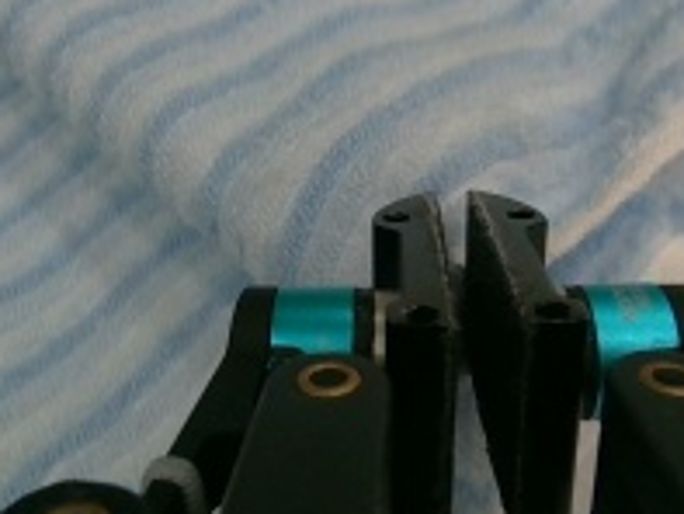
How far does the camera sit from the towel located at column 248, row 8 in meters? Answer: 0.175 m.
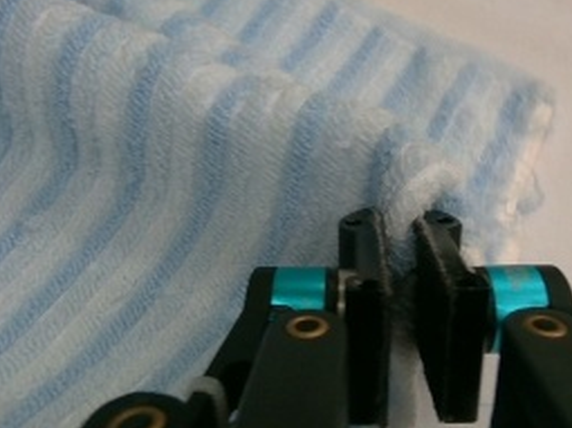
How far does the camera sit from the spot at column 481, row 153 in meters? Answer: 0.140 m.
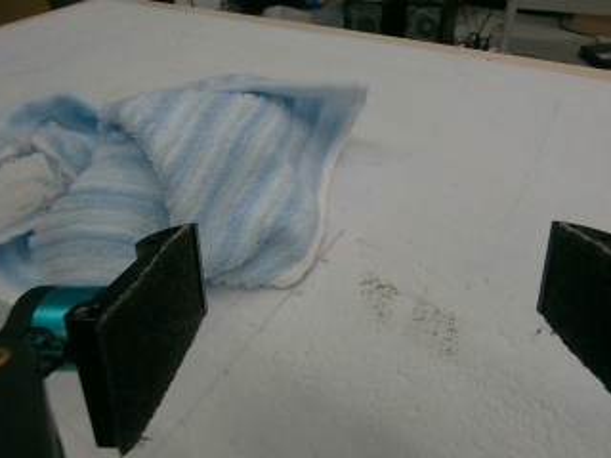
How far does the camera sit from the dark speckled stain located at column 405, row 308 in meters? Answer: 0.183 m.
